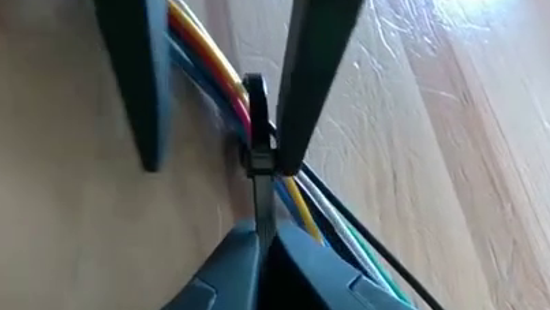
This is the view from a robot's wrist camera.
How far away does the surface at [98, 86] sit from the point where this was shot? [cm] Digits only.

12

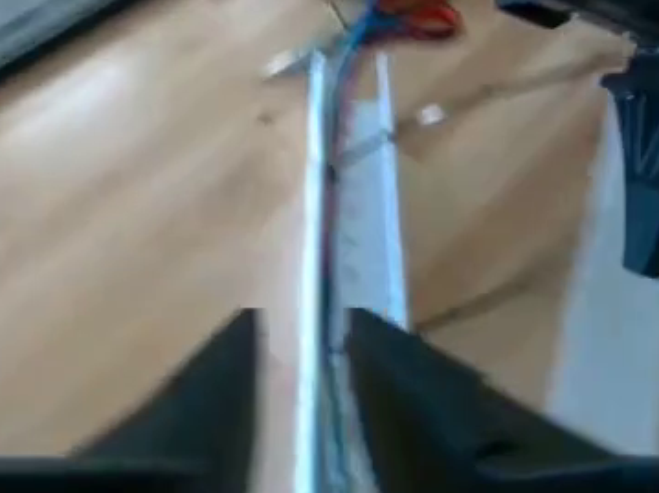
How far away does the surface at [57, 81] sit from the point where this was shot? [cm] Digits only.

49

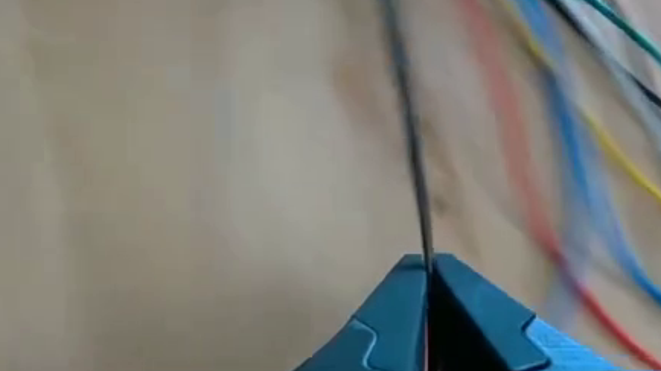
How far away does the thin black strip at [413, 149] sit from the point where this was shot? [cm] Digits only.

13

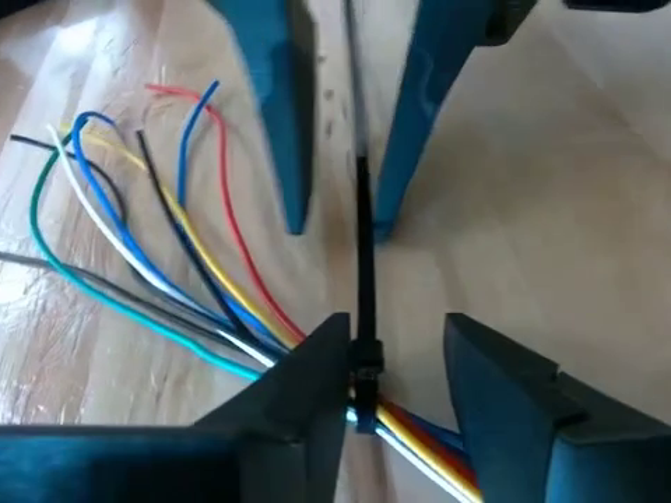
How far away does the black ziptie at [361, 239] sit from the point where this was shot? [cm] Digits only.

14

